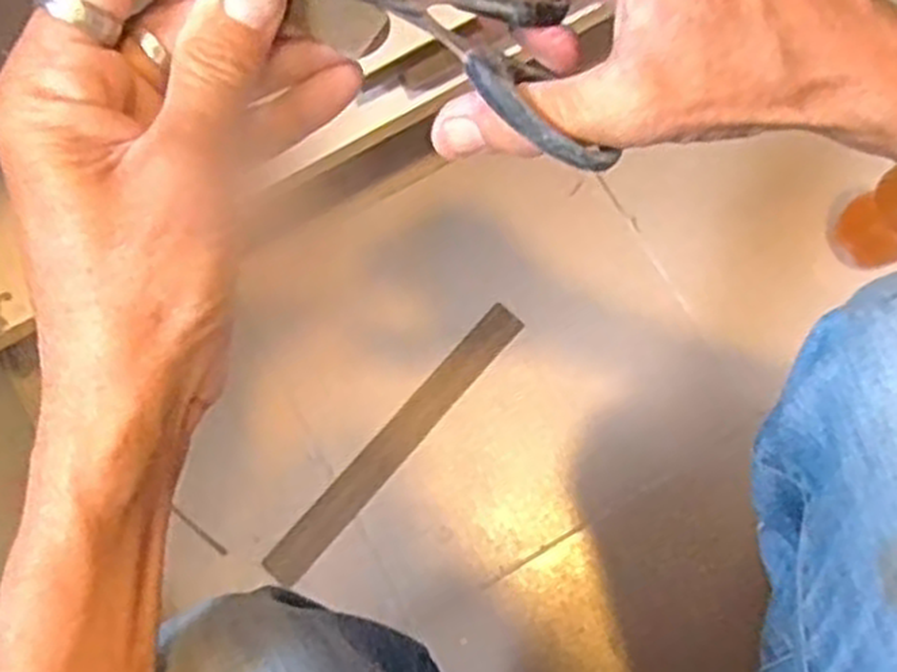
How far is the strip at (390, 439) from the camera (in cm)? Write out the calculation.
Endpoints: (510, 312), (273, 577)
True size ≈ 26.7 cm
Apparent size = √((510 - 273)² + (577 - 312)²) = 356 px
Focal length ≈ 900 px
Depth = focal length × true size / apparent size = 900 × 26.7 / 356 = 67.5 cm
